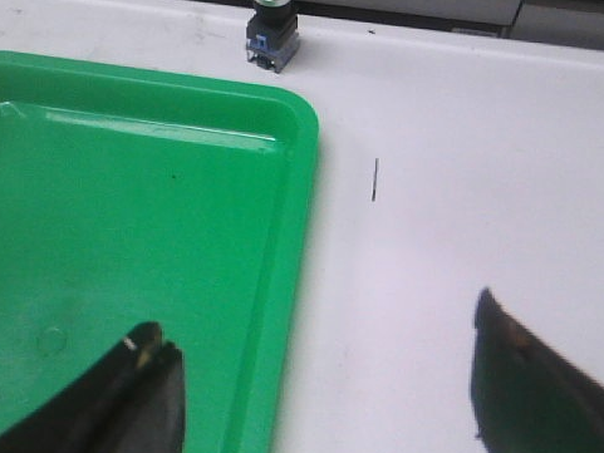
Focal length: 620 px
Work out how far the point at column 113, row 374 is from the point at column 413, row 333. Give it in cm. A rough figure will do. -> 30 cm
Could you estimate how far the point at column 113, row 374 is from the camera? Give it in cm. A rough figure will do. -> 9 cm
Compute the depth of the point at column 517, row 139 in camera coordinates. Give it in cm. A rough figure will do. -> 46 cm
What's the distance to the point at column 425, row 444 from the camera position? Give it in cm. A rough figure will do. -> 33 cm
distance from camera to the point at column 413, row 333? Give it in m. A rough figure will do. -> 0.37 m
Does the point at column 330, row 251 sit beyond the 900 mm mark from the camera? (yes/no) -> no
